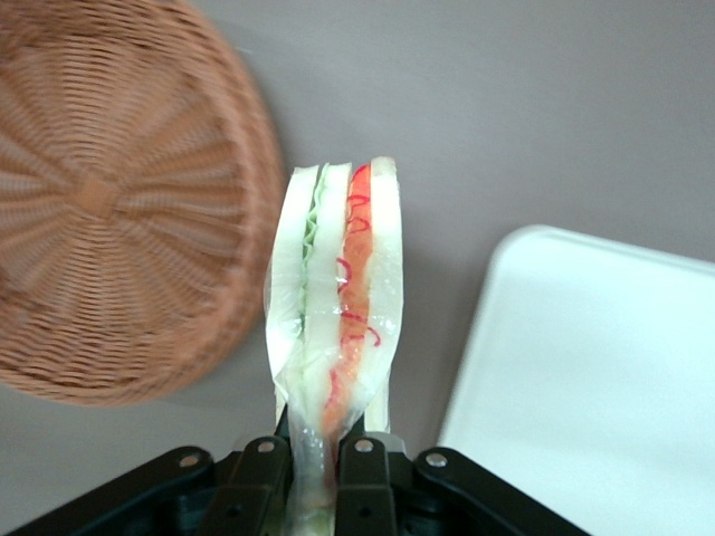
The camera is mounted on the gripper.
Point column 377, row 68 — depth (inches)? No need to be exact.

12 in

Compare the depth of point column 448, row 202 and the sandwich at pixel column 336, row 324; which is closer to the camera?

The sandwich at pixel column 336, row 324

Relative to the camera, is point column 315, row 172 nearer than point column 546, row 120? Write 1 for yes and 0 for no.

1

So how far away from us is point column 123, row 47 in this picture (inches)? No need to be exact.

12 in

